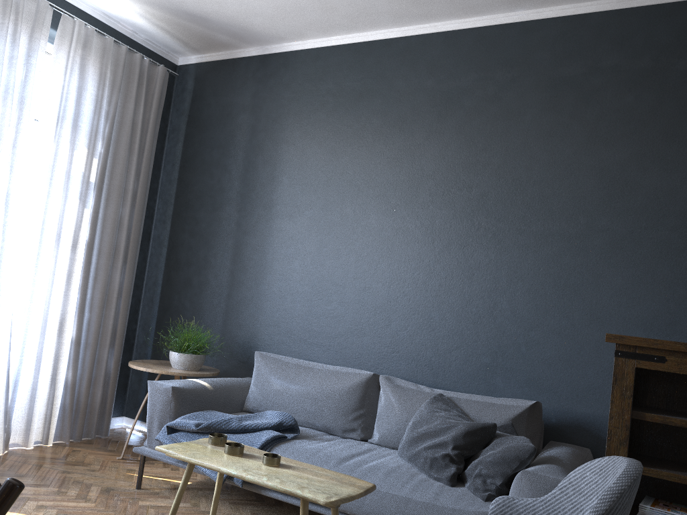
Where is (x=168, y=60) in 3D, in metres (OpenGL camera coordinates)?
(-1.41, 1.67, -4.80)

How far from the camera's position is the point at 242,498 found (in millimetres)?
3353

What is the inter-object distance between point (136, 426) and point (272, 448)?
2.07 meters

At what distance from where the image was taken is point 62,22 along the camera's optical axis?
379cm

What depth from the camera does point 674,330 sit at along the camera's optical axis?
9.62 ft

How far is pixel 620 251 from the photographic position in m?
3.10

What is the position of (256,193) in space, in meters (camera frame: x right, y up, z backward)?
(-0.63, 0.53, -4.32)

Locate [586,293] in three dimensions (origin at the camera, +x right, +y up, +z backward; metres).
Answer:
(1.28, -0.14, -3.15)

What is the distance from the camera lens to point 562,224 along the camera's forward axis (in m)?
3.25

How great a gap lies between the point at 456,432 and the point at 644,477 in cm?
100

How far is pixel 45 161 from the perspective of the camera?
376 centimetres

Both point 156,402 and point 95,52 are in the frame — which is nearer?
point 156,402

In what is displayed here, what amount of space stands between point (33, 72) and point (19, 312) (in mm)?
1478

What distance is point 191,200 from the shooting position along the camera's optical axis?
4.62 m

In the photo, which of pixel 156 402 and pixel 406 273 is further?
pixel 406 273

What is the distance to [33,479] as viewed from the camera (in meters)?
3.23

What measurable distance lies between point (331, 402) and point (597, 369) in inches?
56.3

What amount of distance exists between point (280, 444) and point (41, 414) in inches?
73.5

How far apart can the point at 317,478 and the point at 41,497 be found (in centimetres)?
178

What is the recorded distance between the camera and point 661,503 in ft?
8.70

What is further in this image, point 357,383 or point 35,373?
point 35,373
